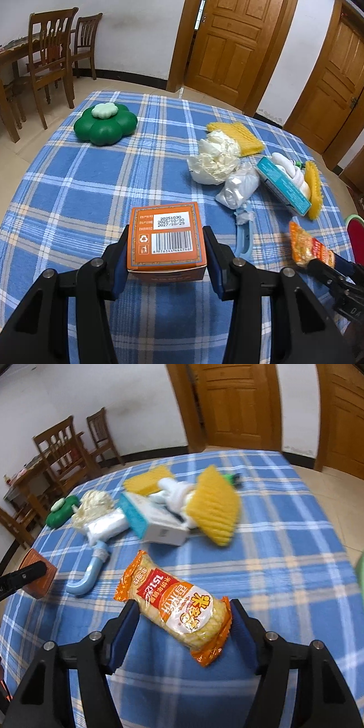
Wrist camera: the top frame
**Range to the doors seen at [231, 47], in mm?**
approx. 1350 mm

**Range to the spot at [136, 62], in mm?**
approx. 1513 mm

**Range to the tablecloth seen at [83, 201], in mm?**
approx. 156 mm

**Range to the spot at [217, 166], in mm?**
approx. 182 mm

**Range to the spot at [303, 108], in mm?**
approx. 1481 mm

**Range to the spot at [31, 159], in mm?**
approx. 793 mm

